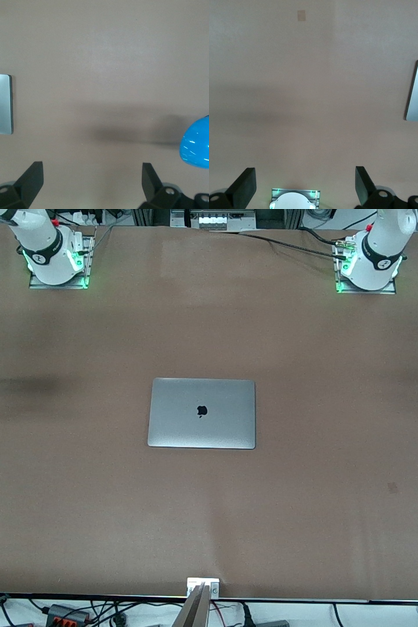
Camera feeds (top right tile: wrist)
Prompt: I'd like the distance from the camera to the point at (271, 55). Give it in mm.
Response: ~537 mm

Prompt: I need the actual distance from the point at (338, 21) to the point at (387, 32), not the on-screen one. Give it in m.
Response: ~0.156 m

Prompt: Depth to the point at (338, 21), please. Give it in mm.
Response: ~508 mm

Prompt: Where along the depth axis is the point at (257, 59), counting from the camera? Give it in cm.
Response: ~54.1 cm

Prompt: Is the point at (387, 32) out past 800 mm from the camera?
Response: no

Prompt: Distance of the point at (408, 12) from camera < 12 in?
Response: no

